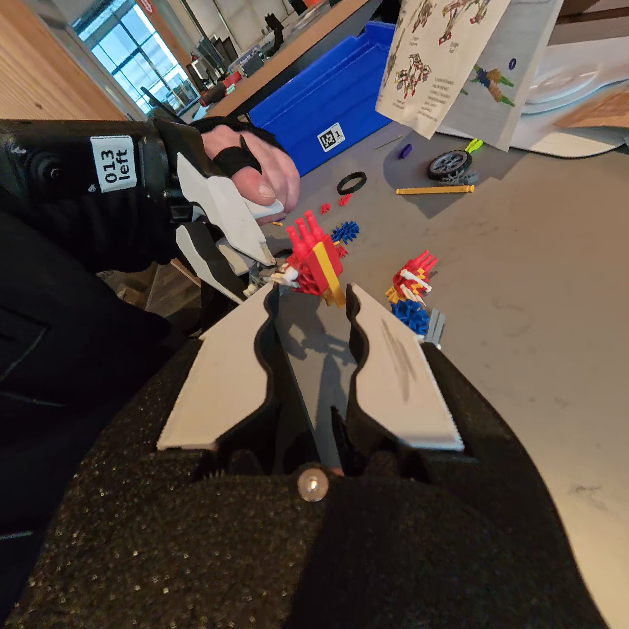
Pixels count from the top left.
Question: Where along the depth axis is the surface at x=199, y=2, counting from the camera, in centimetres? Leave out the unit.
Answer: 456.8

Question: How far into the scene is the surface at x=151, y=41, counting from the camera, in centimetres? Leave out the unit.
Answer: 447.5

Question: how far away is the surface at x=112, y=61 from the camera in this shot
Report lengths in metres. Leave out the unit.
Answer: 4.535

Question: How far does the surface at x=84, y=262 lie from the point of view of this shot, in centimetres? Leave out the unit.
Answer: 35.6

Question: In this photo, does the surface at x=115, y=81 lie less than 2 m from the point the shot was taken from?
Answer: No

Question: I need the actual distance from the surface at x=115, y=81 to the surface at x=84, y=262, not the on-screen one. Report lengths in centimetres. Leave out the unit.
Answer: 619.8

